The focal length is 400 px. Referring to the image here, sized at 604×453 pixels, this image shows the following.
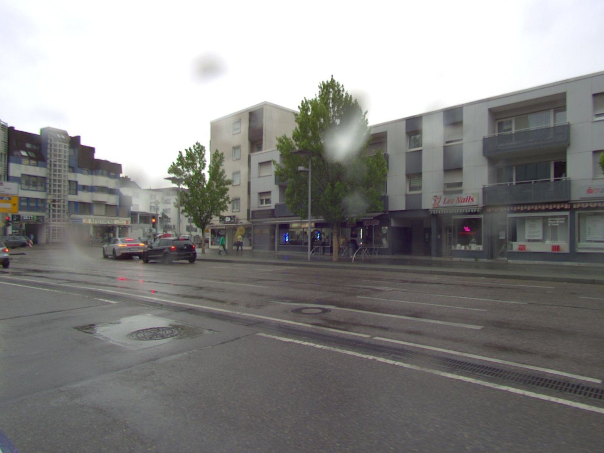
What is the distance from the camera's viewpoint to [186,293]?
36.1ft

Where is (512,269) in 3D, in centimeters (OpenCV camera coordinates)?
(1166, 231, 2210)

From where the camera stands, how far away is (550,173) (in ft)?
86.2

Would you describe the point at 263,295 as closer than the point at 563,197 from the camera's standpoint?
Yes

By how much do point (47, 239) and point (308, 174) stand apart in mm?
58078

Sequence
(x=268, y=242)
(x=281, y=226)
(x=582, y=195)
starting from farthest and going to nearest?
(x=268, y=242), (x=281, y=226), (x=582, y=195)

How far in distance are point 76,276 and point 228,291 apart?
33.8 ft

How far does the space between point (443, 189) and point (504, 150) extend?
13.6ft

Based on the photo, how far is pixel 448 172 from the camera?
24691mm

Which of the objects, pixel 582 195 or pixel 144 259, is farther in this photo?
pixel 144 259

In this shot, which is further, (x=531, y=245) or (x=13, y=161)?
(x=13, y=161)

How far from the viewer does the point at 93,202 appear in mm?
70423

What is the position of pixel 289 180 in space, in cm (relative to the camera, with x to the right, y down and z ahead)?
(-69, -261, 2353)

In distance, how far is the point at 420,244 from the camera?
98.4ft

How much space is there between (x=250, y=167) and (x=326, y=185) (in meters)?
16.3

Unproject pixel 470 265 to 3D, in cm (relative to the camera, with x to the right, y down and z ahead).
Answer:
(969, 216, 2290)

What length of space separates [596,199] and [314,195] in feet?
50.0

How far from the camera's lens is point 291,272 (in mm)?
17977

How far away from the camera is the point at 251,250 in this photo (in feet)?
140

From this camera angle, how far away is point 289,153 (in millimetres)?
23530

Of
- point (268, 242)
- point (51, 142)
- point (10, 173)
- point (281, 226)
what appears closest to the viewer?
point (281, 226)

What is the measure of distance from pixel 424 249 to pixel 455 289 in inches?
684

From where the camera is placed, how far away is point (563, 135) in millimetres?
20097
